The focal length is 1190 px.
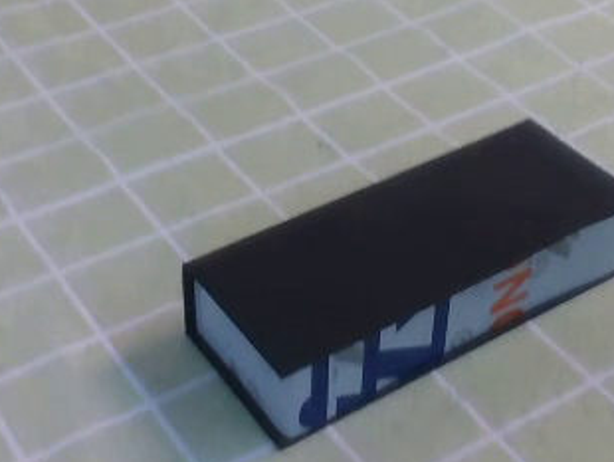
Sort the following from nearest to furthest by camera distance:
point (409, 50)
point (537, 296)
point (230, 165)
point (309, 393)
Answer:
point (309, 393) < point (537, 296) < point (230, 165) < point (409, 50)

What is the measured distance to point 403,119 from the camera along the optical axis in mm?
556

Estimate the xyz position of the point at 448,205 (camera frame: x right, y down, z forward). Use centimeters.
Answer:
(5.4, -1.0, 45.0)

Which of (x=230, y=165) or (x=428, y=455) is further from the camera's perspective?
(x=230, y=165)

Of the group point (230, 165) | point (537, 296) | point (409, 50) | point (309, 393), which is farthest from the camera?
point (409, 50)

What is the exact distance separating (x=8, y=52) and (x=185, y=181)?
13.9 centimetres

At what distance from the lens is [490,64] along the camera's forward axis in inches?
23.11

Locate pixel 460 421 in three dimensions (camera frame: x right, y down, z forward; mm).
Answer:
(54, 67, 423)

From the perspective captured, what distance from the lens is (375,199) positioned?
45.3cm

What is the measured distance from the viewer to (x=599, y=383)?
1.431 feet

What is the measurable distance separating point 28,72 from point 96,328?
18.1 cm

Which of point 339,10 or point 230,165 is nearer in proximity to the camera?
point 230,165

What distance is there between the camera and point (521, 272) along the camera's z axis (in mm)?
435

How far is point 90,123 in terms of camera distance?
555mm

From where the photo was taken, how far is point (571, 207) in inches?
17.71

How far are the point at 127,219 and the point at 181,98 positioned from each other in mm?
90

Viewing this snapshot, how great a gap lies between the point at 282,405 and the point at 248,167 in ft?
0.519

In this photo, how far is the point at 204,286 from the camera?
0.419 meters

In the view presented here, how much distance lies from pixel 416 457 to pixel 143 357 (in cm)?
10.9

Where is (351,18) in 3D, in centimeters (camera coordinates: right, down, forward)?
(2.3, -11.1, 62.3)

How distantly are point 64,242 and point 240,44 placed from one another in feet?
0.533

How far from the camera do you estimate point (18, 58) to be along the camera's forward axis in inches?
23.45

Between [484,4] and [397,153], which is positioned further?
[484,4]
